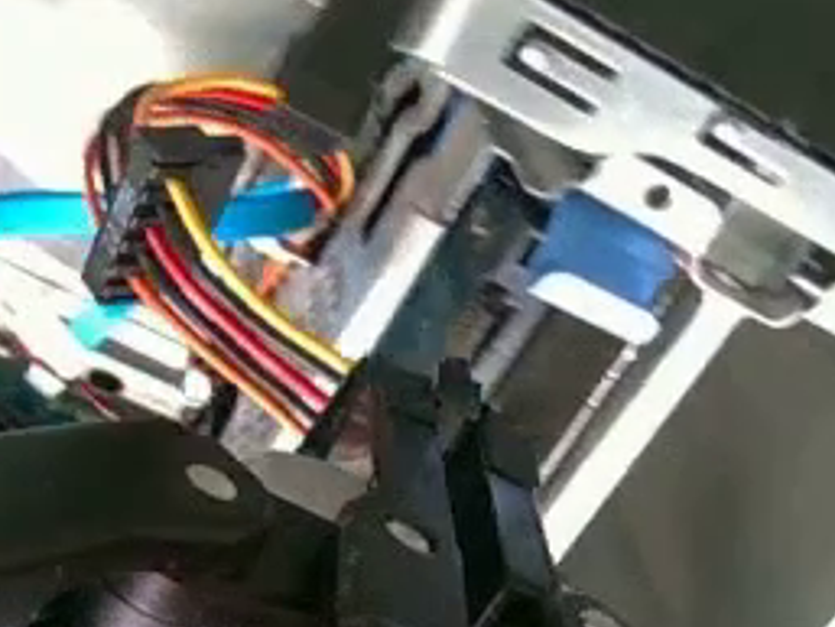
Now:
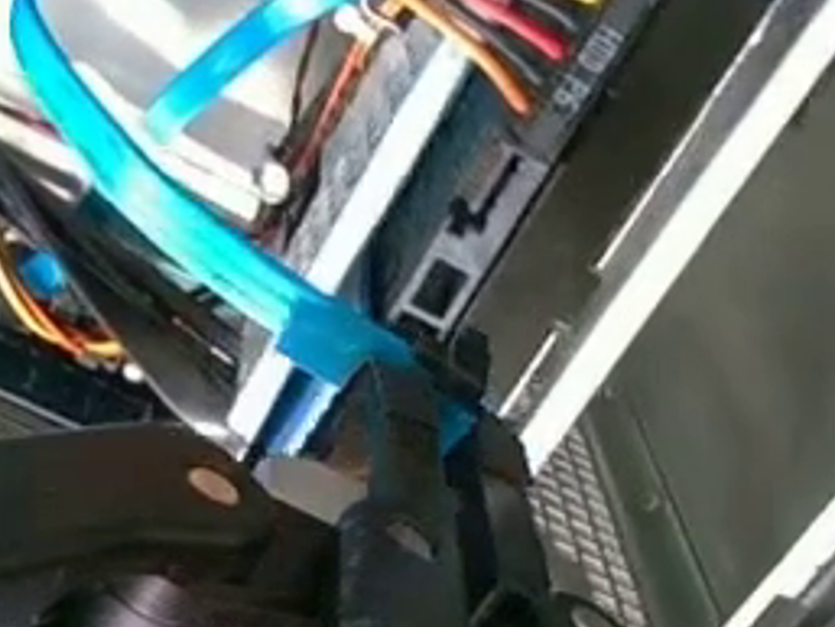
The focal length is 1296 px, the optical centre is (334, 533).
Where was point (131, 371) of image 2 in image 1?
hidden
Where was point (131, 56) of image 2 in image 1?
hidden
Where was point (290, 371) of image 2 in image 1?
out of view
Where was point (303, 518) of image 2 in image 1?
on the gripper
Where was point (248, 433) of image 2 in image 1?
out of view
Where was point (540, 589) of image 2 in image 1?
on the gripper
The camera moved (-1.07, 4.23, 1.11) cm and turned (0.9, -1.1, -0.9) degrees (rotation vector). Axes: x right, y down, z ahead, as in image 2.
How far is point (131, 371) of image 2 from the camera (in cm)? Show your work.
Same point in image 1: hidden, so can't triangulate
Depth by eye ≈ 32.4 cm
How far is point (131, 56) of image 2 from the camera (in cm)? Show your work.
Same point in image 1: hidden, so can't triangulate
Depth by eye ≈ 31.1 cm
